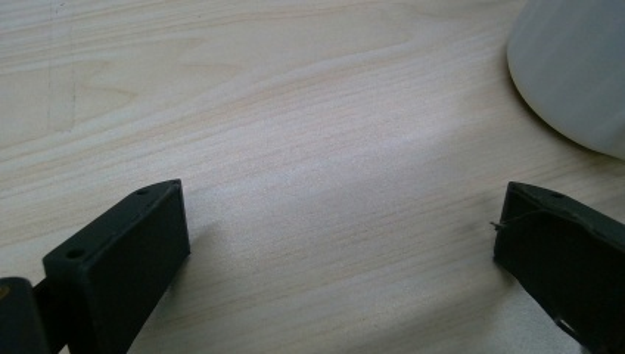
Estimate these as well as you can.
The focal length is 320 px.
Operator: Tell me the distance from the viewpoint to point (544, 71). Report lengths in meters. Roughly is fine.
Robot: roughly 0.11 meters
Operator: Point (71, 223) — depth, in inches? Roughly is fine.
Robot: roughly 4 inches
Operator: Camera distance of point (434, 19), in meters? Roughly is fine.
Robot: roughly 0.14 meters
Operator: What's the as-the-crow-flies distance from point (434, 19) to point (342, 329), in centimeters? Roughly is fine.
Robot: roughly 14 centimeters
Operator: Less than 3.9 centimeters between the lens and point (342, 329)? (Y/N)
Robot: N
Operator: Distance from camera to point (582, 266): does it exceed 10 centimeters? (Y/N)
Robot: N
